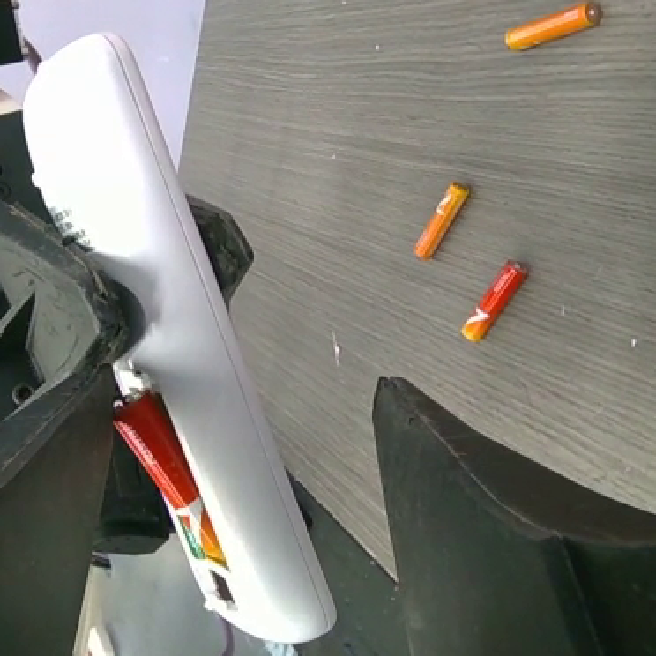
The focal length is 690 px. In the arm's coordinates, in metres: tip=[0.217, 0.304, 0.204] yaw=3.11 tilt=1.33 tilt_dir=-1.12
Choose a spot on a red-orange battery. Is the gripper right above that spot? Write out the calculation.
Red-orange battery: at (166, 471)
Going straight down, the gripper lands at: (243, 386)
Error right in the picture ≈ -0.011 m
Error up in the picture ≈ -0.018 m
Picture right, in the arm's axes = (cos(yaw), sin(yaw)) = (cos(3.11), sin(3.11)) = (-1.000, 0.032)
Picture up, in the arm's axes = (-sin(yaw), cos(yaw)) = (-0.032, -1.000)
Move = error right · picture right + error up · picture up = -0.011 · (-1.000, 0.032) + (-0.018) · (-0.032, -1.000) = (0.012, 0.018) m
New position = tip + move = (0.217, 0.304) + (0.012, 0.018) = (0.229, 0.322) m
Length of the move = √(0.012² + 0.018²) = 0.022 m
Lined up (within 0.02 m)? 0.022 ≥ 0.02, so no
